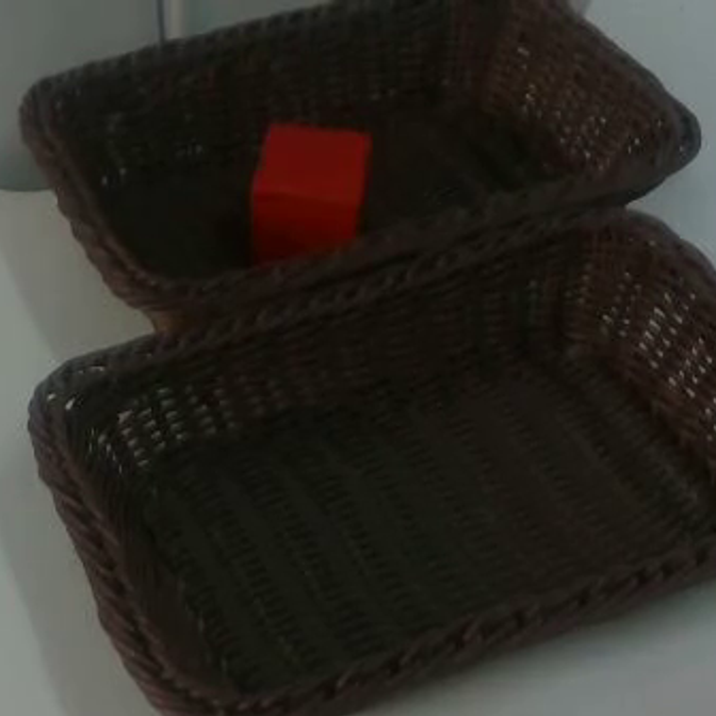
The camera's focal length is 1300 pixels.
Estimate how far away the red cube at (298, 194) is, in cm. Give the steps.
Physical span ≈ 4.9 cm
Endpoints: (252, 190), (360, 201)
Span in the image = √((360 − 252)² + (201 − 190)²) = 109 px
Depth = focal length × physical span / span in the image = 1300 × 4.9 / 109 = 58.4 cm
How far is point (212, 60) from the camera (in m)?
0.670
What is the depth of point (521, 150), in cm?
69.4
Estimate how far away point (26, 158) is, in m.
0.720
